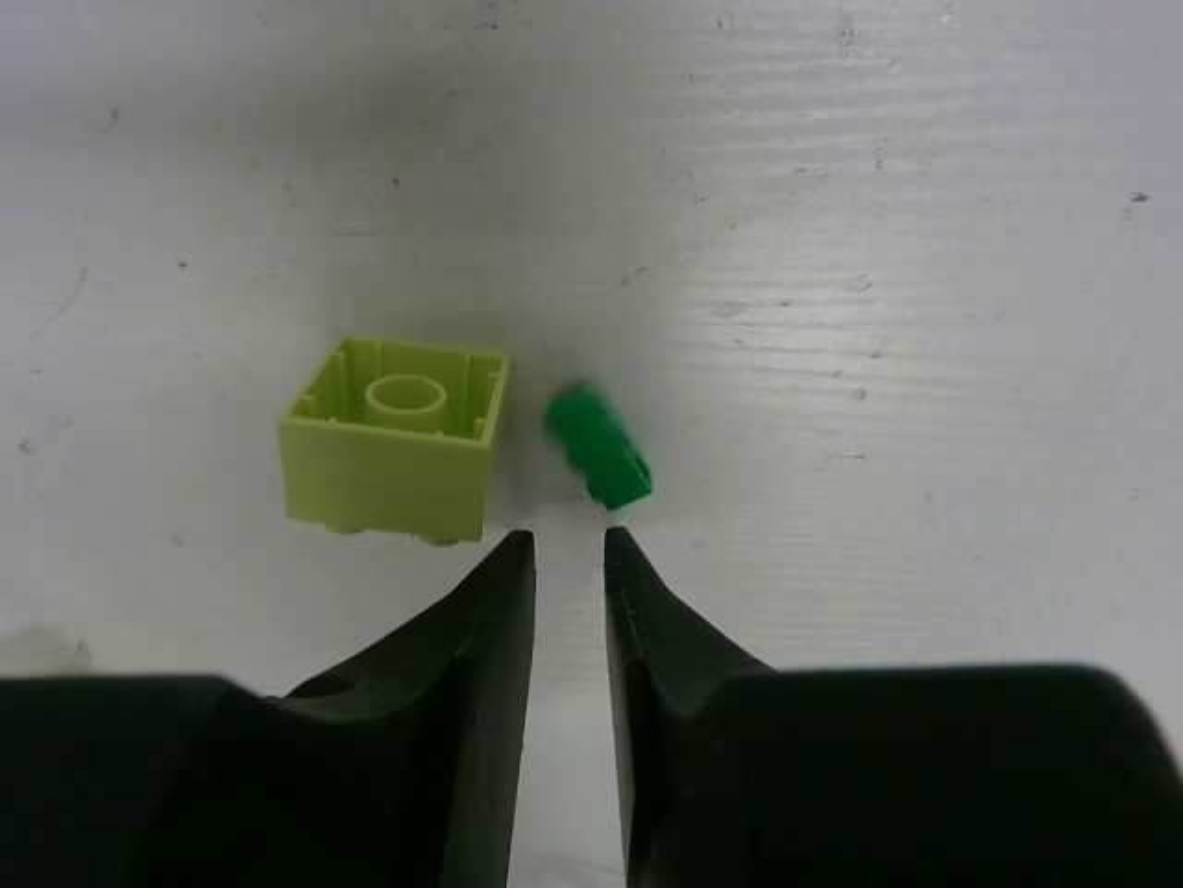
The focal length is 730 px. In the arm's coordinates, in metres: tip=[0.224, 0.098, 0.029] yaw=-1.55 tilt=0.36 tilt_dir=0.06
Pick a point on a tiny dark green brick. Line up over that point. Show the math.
Tiny dark green brick: pixel (596, 446)
Where the gripper would land: (571, 523)
Error right in the picture ≈ 0.005 m
Error up in the picture ≈ 0.021 m
Picture right, in the arm's axes = (cos(yaw), sin(yaw)) = (cos(-1.55), sin(-1.55)) = (0.021, -1.000)
Picture up, in the arm's axes = (-sin(yaw), cos(yaw)) = (1.000, 0.021)
Move = error right × picture right + error up × picture up = 0.005 × (0.021, -1.000) + 0.021 × (1.000, 0.021) = (0.021, -0.005) m
New position = tip + move = (0.224, 0.098) + (0.021, -0.005) = (0.245, 0.093) m
Length of the move = √(0.021² + (-0.005)²) = 0.022 m
Lined up before the move (within 0.02 m)? 0.022 ≥ 0.02, so no
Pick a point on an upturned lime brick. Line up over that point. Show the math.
Upturned lime brick: pixel (392, 435)
Where the gripper would land: (571, 523)
Error right in the picture ≈ -0.024 m
Error up in the picture ≈ 0.039 m
Picture right, in the arm's axes = (cos(yaw), sin(yaw)) = (cos(-1.55), sin(-1.55)) = (0.021, -1.000)
Picture up, in the arm's axes = (-sin(yaw), cos(yaw)) = (1.000, 0.021)
Move = error right × picture right + error up × picture up = -0.024 × (0.021, -1.000) + 0.039 × (1.000, 0.021) = (0.038, 0.025) m
New position = tip + move = (0.224, 0.098) + (0.038, 0.025) = (0.262, 0.123) m
Length of the move = √(0.038² + 0.025²) = 0.045 m
Lined up before the move (within 0.02 m)? 0.045 ≥ 0.02, so no
